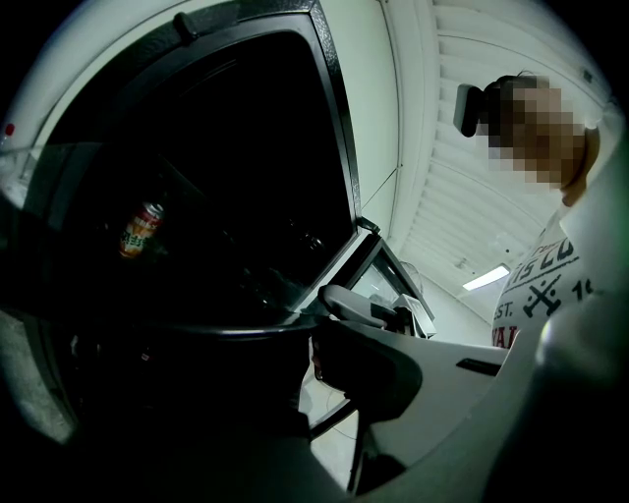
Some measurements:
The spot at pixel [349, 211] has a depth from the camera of 0.243 m.
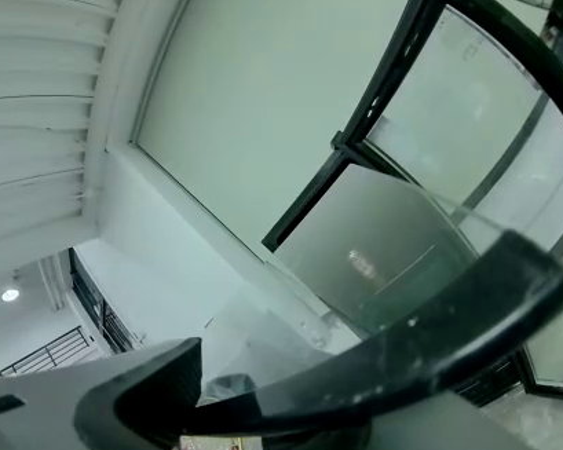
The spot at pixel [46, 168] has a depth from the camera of 1.047 m.
